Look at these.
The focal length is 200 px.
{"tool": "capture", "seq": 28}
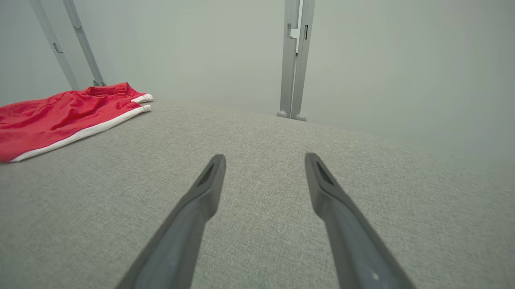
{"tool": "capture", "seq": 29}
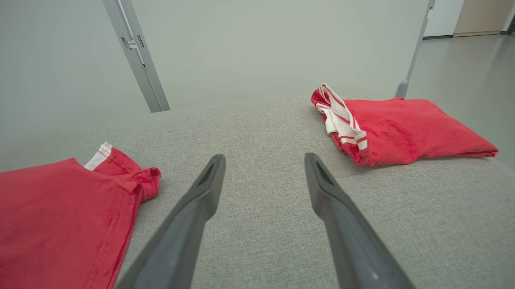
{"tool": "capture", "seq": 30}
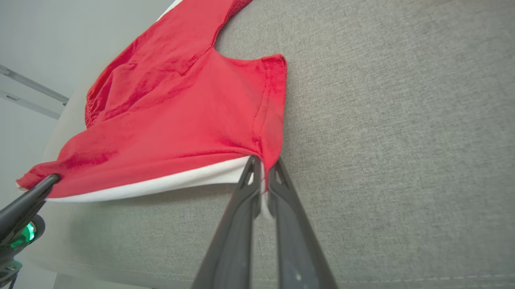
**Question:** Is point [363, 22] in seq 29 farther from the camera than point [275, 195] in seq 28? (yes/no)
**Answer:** Yes

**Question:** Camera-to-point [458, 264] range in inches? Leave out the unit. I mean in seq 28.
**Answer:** 5.7

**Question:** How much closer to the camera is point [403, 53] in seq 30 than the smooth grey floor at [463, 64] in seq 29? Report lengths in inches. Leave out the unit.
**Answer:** 75.2

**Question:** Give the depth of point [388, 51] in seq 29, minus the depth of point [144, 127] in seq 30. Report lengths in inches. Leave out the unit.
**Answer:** 19.6

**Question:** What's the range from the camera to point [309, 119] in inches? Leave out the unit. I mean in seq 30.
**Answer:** 6.0

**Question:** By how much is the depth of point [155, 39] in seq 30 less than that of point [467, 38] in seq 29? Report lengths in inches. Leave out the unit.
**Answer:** 96.4

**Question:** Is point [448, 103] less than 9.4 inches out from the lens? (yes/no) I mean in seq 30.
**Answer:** Yes

